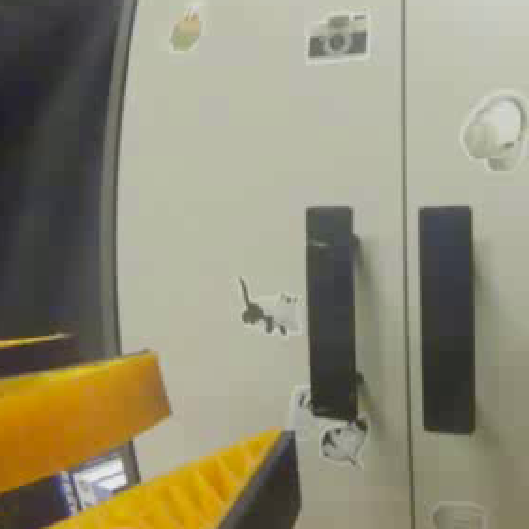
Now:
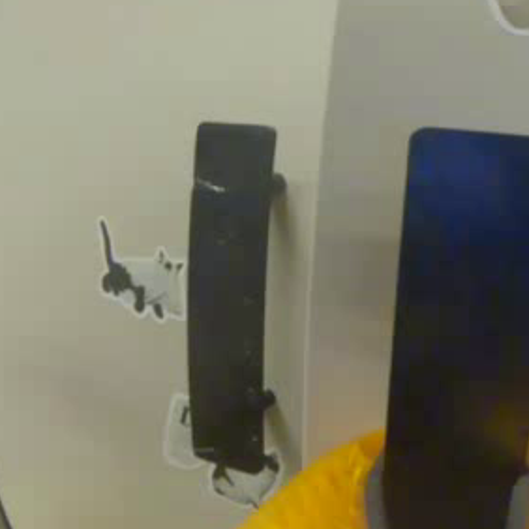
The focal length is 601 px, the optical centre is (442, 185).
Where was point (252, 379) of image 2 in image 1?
[351, 369]
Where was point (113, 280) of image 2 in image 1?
[250, 314]
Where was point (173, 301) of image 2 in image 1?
[294, 322]
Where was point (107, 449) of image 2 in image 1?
[246, 435]
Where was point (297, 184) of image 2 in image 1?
[369, 241]
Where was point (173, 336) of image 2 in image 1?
[296, 346]
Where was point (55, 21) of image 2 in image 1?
[187, 144]
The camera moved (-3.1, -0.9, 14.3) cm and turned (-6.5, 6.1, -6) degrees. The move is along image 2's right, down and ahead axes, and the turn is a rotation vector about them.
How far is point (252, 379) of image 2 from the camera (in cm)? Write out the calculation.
In image 1: (351, 369)
Lens distortion: too large to triangulate
Depth ≈ 20.5 cm
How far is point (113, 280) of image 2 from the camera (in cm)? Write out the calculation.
In image 1: (250, 314)
Lens distortion: too large to triangulate
Depth ≈ 24.2 cm
